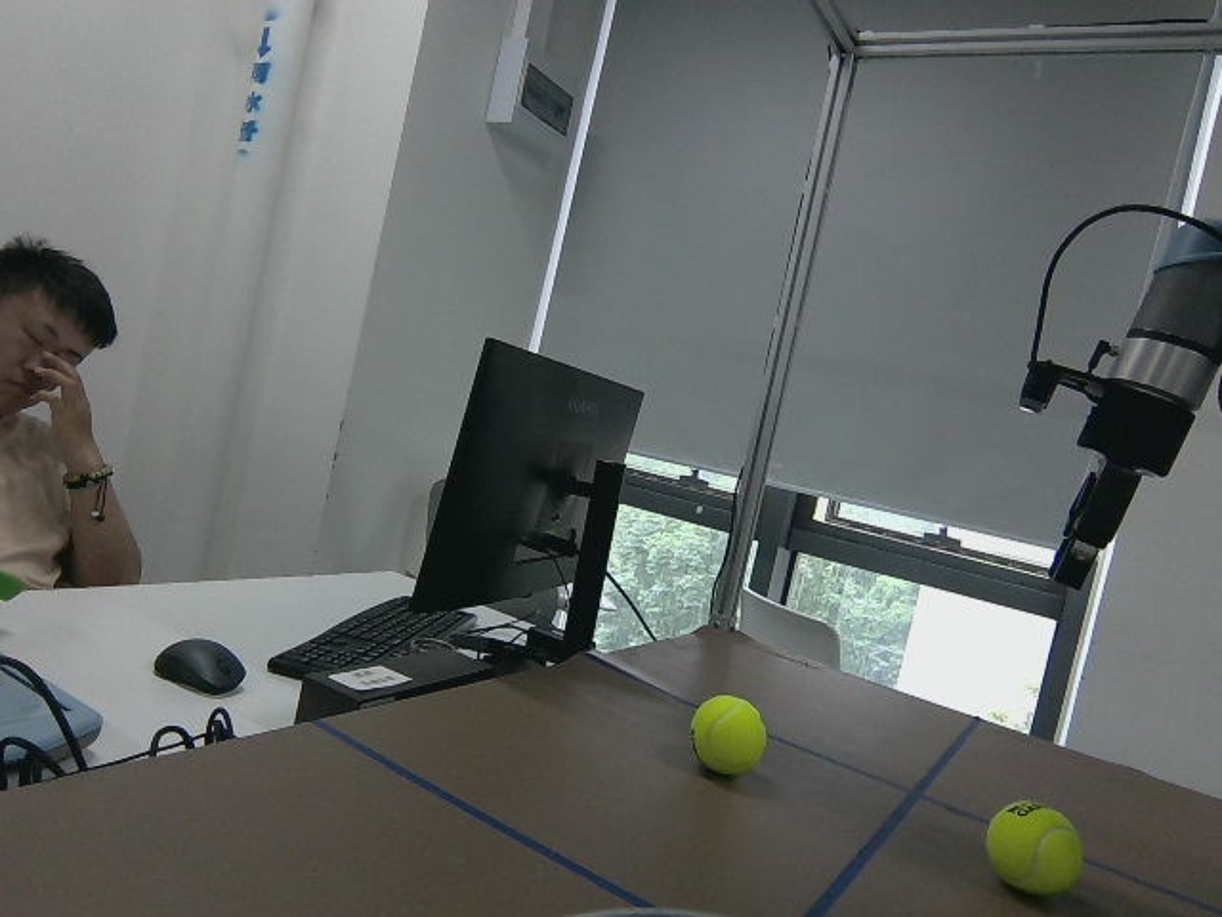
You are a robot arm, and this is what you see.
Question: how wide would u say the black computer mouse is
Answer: The width of the black computer mouse is 5.5 cm.

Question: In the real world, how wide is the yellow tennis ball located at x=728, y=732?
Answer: The real-world width of the yellow tennis ball located at x=728, y=732 is close to 6.6 cm.

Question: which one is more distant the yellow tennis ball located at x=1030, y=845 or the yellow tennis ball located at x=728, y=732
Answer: Comparing the yellow tennis ball located at x=728, y=732 and the yellow tennis ball located at x=1030, y=845, the more distant object is the yellow tennis ball located at x=728, y=732.

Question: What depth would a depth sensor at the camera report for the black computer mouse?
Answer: The distance from the camera to the black computer mouse is 96.6 cm.

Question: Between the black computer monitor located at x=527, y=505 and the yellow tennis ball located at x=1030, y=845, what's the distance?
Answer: Measured point to point, the black computer monitor located at x=527, y=505 and the yellow tennis ball located at x=1030, y=845 are 65.8 cm apart.

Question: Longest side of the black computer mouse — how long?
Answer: Tip to tip, the black computer mouse measures about 8.8 cm.

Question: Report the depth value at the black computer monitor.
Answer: From where the picture was taken, the black computer monitor is about 111.5 cm away.

